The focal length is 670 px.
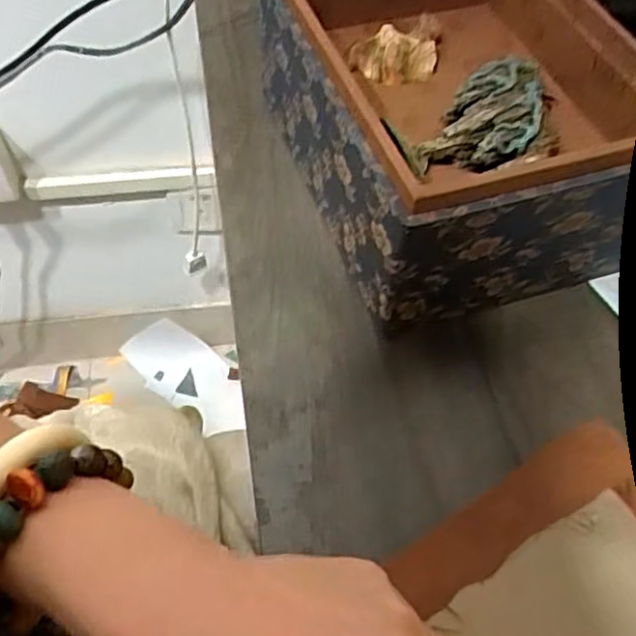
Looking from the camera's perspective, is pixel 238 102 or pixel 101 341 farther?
pixel 101 341

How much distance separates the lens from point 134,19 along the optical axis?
1.923 ft

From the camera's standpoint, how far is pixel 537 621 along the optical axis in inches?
10.77

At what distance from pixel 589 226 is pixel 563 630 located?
0.185m

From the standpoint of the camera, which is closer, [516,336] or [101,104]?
[516,336]

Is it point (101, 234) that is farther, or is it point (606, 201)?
point (101, 234)

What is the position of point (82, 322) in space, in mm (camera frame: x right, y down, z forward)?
(-382, 7, 1093)

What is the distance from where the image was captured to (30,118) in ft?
2.573

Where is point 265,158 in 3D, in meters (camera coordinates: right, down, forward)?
(-0.033, -0.101, 0.427)

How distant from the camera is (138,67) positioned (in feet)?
2.461

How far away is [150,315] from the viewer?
1.109 m

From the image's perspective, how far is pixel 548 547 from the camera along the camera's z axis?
0.934 ft

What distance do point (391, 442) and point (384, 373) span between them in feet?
0.120

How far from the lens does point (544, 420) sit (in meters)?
0.333

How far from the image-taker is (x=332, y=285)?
1.214ft

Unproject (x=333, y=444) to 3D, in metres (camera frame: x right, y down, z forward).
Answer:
(0.008, 0.060, 0.320)

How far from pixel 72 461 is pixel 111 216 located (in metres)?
0.720

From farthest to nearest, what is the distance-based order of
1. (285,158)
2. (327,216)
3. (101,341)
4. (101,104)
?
(101,341), (101,104), (285,158), (327,216)

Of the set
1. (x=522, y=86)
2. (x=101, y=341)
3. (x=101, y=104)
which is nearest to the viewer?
(x=522, y=86)

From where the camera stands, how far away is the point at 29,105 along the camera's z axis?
77.2cm

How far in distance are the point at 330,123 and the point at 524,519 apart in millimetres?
209

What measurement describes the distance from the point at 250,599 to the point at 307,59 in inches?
10.35

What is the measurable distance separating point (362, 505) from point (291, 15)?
0.257 metres
